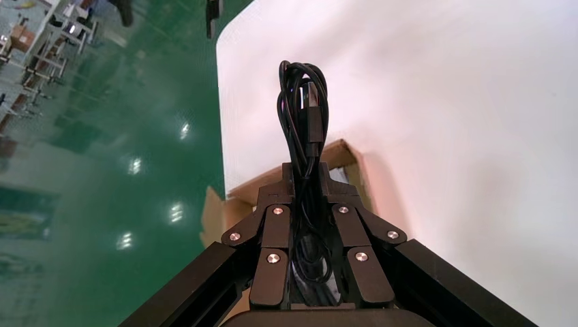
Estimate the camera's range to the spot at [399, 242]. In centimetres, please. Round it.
10
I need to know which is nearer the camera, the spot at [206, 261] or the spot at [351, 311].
spot at [351, 311]
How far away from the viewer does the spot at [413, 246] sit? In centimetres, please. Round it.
10
